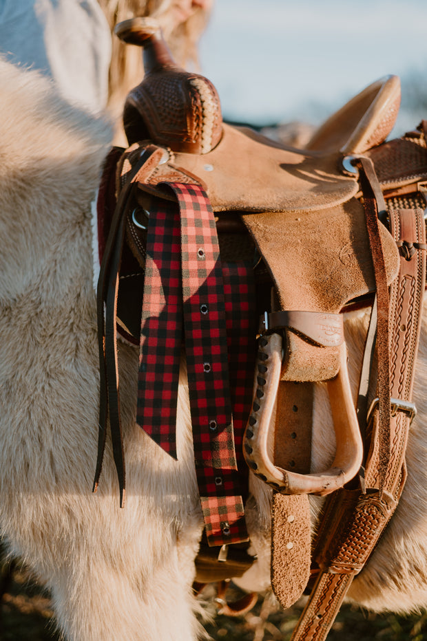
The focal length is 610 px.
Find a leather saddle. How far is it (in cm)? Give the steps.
Position in the image: (276, 225)
Edges: (152, 22), (359, 465)
Size in the image = √((359 - 152)² + (465 - 22)²) = 489 px
Physical size ≈ 53.1 cm
Distance = focal length × physical size / size in the image = 610 × 53.1 / 489 = 66.2 cm
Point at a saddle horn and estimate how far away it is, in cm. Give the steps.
Position in the image: (169, 96)
Edges: (129, 20), (198, 153)
Size in the image = √((198 - 129)² + (153 - 20)²) = 150 px
Physical size ≈ 17.3 cm
Distance = focal length × physical size / size in the image = 610 × 17.3 / 150 = 70.4 cm
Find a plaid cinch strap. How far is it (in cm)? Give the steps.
Position in the image: (202, 353)
Edges: (172, 183), (216, 543)
Size in the image = √((216 - 172)² + (543 - 183)²) = 363 px
Physical size ≈ 36.7 cm
Distance = focal length × physical size / size in the image = 610 × 36.7 / 363 = 61.7 cm
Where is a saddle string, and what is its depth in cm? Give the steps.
Position in the image: (109, 321)
Edges: (95, 489), (150, 145)
Size in the image = √((150 - 95)² + (489 - 145)²) = 348 px
Physical size ≈ 35.2 cm
Distance = focal length × physical size / size in the image = 610 × 35.2 / 348 = 61.7 cm
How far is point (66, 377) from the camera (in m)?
0.653
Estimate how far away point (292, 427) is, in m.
0.630
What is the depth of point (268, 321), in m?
0.604
